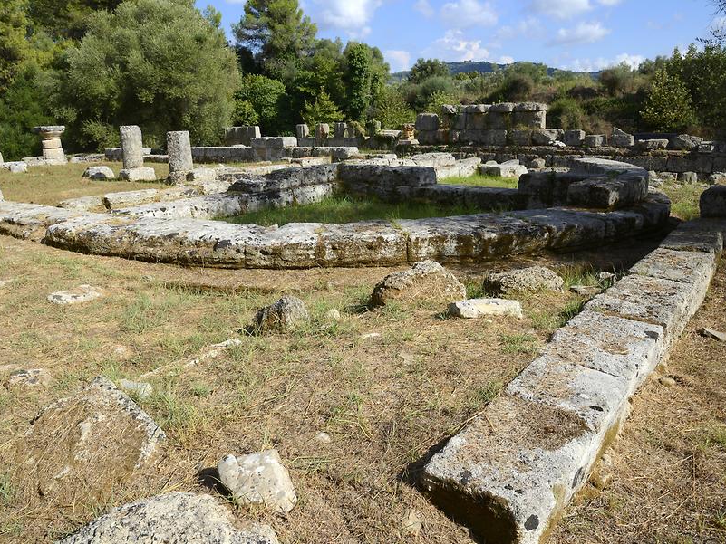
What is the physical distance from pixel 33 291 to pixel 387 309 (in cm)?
349

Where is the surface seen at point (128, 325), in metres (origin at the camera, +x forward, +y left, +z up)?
(4.17, 1.84, -0.42)

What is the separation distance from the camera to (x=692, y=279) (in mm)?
4116

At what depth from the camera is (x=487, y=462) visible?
2010 mm

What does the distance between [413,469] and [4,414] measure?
221 cm

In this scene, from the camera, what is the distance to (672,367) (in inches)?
132

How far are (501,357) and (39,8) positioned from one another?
142 feet

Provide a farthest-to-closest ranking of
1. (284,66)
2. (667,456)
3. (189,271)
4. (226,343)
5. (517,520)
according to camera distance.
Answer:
(284,66) → (189,271) → (226,343) → (667,456) → (517,520)

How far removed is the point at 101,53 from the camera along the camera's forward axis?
2690cm

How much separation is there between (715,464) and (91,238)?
670cm

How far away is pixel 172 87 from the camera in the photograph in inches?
1052

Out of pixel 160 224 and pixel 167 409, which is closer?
pixel 167 409

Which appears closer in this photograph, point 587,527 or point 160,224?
point 587,527

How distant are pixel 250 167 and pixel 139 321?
13.8 metres

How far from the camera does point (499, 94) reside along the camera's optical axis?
28.4 m

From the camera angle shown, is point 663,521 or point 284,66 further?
point 284,66

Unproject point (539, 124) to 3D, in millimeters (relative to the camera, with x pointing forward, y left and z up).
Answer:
(19920, -6736, 5628)

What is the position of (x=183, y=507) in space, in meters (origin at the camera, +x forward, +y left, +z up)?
(1.80, 0.61, -0.80)

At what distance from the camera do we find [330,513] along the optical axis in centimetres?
195

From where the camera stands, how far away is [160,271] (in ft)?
19.9

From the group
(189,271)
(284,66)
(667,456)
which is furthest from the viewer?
(284,66)

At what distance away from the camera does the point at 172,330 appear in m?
4.15

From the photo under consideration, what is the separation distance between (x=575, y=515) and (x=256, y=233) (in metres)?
4.78
